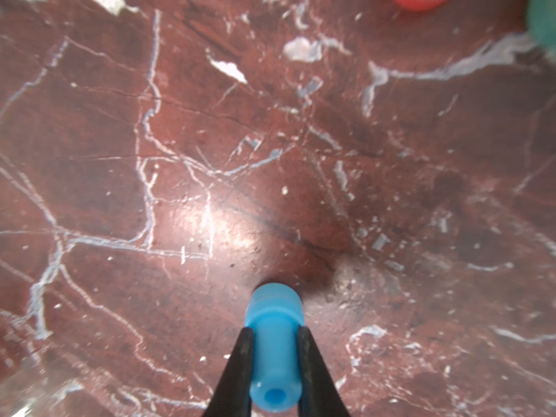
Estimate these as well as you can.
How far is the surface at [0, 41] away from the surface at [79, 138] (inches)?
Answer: 1.8 inches
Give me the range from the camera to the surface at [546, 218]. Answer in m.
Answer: 0.088 metres
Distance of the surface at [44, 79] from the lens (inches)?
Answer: 3.8 inches
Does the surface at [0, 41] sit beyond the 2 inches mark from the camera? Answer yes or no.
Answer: Yes
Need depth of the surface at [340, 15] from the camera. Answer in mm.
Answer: 77 millimetres
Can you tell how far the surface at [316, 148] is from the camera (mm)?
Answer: 91 millimetres
